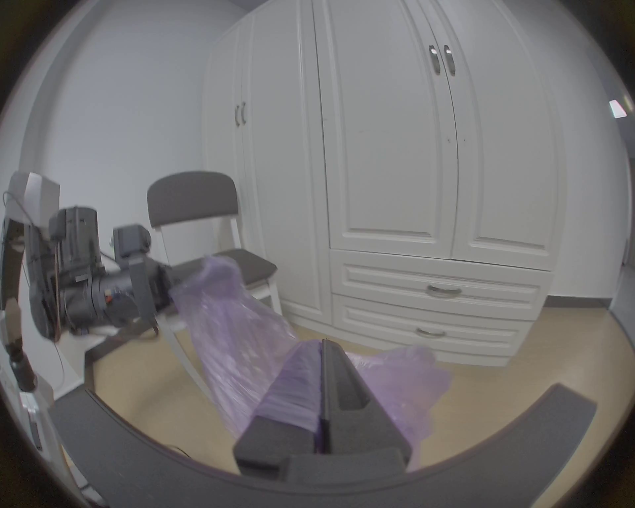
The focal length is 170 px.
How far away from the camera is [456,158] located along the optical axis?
0.342 meters

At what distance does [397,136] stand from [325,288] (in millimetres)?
585

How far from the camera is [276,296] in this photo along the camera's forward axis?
0.549m

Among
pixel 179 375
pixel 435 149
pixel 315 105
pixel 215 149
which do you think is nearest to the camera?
pixel 435 149

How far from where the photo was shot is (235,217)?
747mm

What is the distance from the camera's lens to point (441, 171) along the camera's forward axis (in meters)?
0.376

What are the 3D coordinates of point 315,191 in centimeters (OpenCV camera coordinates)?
(-0.7, -21.8, 57.3)

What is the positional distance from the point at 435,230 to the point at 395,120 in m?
0.335

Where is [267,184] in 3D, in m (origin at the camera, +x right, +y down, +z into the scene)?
(-0.203, -0.290, 0.659)

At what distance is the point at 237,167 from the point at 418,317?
98.9 centimetres

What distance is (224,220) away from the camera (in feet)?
2.865

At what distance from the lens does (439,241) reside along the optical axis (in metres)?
0.436

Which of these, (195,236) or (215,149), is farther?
(195,236)

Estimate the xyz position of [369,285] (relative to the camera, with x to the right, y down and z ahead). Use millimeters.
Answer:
(187, 111, 586)

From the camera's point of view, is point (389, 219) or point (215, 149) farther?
point (215, 149)

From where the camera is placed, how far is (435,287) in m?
0.469

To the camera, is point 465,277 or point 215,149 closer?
point 465,277

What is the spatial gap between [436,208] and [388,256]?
0.666 ft

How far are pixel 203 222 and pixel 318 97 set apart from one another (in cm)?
99.8

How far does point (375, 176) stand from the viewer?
1.529 ft

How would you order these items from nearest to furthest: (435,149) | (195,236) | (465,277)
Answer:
(435,149) → (465,277) → (195,236)

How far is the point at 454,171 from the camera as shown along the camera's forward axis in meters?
0.357

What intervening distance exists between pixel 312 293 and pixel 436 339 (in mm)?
531
